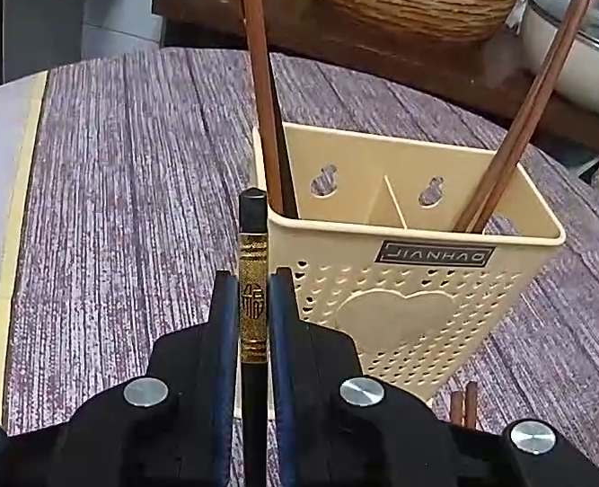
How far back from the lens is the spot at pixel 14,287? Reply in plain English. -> Looks like 32.4 cm.
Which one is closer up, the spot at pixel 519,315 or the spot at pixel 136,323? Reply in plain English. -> Looks like the spot at pixel 136,323.
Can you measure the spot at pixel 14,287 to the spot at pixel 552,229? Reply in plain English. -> About 31.5 cm.
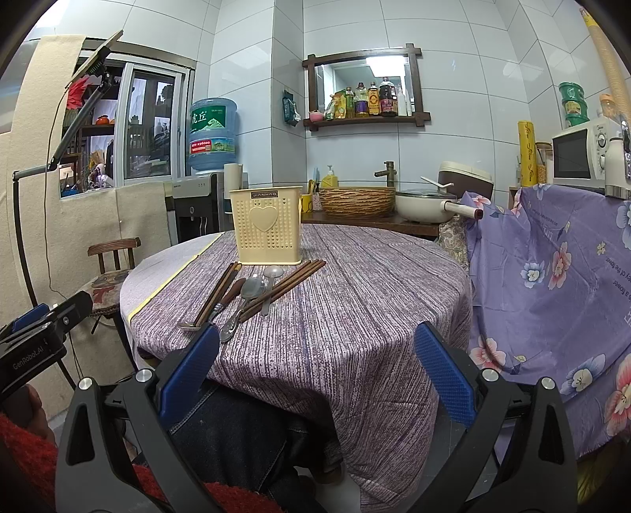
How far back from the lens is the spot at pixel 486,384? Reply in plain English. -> Looks like 5.7 cm.
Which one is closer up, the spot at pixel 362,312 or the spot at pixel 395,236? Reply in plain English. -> Looks like the spot at pixel 362,312.
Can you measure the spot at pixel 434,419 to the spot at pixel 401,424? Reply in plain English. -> About 4.9 cm.
